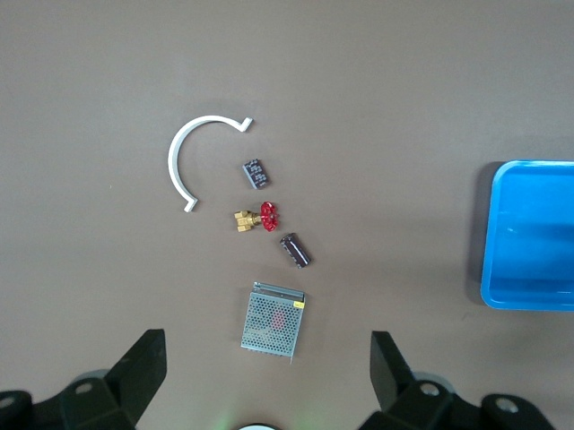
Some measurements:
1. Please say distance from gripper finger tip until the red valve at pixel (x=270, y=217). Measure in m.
0.44 metres
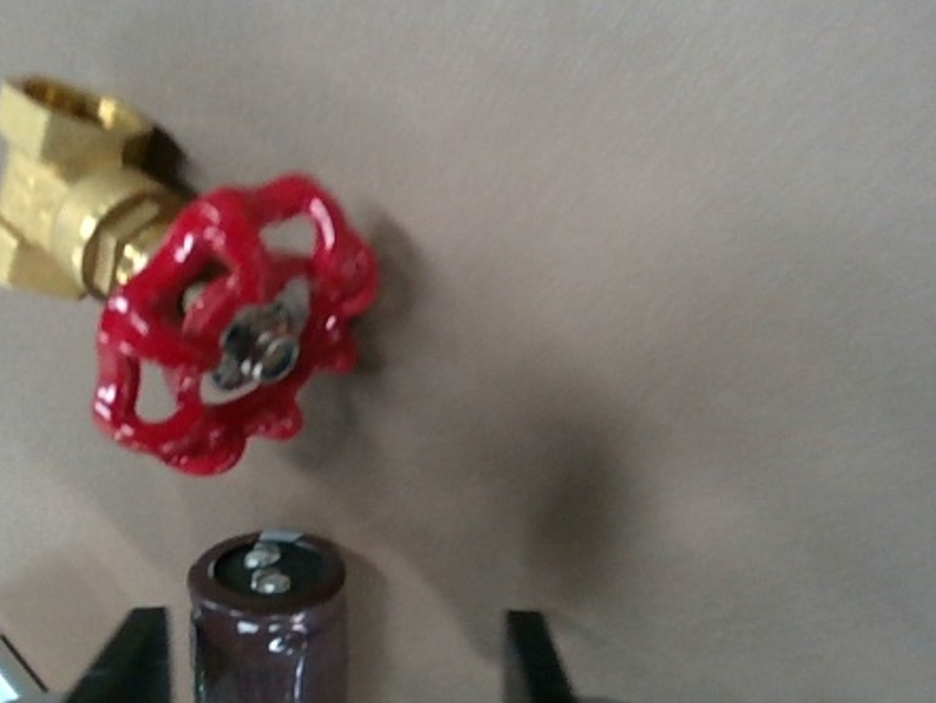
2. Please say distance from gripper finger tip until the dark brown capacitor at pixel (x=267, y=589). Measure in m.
0.03 metres
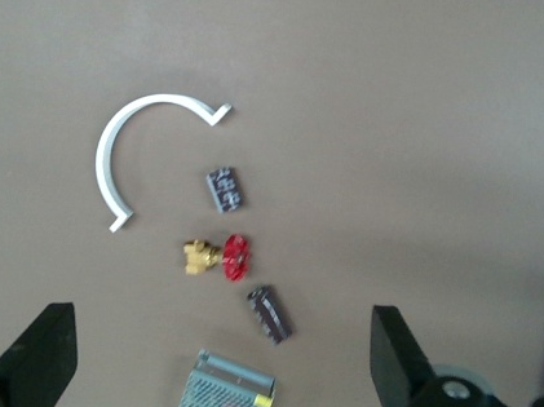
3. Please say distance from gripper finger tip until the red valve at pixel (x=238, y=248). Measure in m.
0.40 metres
